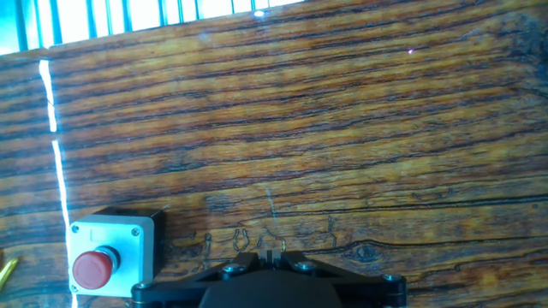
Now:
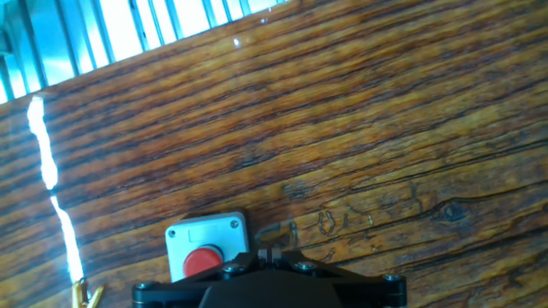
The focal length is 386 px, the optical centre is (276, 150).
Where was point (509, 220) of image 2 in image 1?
[419, 272]
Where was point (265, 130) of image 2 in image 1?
[198, 139]
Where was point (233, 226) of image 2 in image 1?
[134, 233]
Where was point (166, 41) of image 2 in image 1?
[114, 31]
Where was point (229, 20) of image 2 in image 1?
[181, 22]
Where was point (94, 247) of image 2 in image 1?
[16, 220]
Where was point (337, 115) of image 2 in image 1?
[271, 138]
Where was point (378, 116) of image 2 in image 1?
[310, 146]
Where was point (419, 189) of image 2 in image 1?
[336, 224]
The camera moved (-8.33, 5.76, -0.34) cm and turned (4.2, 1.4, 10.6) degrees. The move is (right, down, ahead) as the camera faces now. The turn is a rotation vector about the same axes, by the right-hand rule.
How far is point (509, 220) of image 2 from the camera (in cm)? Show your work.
Same point in image 1: (419, 272)
Lens distortion: small
Without the rotation = (419, 272) rotated by (-4.2, -1.4, -10.6) degrees = (434, 274)
Shift in x = 434 - 509 = -75 px
Pixels from centre = 434 - 276 = 158 px
Depth = (focal length * move right - pixels from centre * move ahead) / shift = (386 * (-8.33) - 158 * (-0.34)) / (-75) = (-3215.38 - (-53.72)) / (-75) = -3161.66 / (-75) = 42.2 cm
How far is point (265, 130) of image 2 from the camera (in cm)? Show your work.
Same point in image 1: (198, 139)
Lens distortion: small
Without the rotation = (198, 139) rotated by (-4.2, -1.4, -10.6) degrees = (190, 183)
Shift in x = 190 - 265 = -75 px
Pixels from centre = 190 - 276 = -86 px
Depth = (focal length * move right - pixels from centre * move ahead) / shift = (386 * (-8.33) - (-86) * (-0.34)) / (-75) = (-3215.38 - 29.24) / (-75) = -3244.62 / (-75) = 43.3 cm
